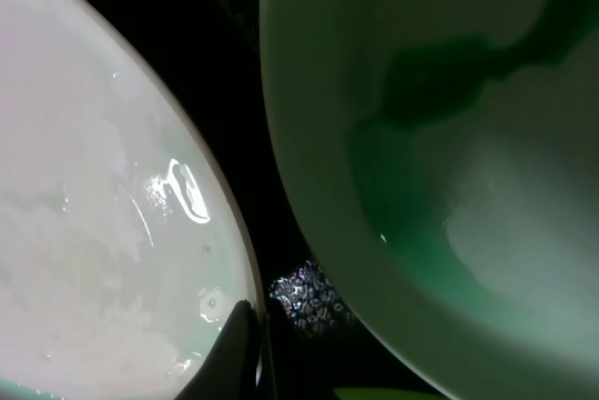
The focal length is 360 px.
Measured in the wrist cam image, the white plate near (32,200)'s vertical distance from the end effector's aim line is 27 mm up.
For the jaws to reach the green-tinted plate near (455,167), they need to travel 44 mm to the right, 45 mm up and 1 mm forward.
Measured left/right from the fingertips, the white plate near (32,200) sits 65 mm to the left.
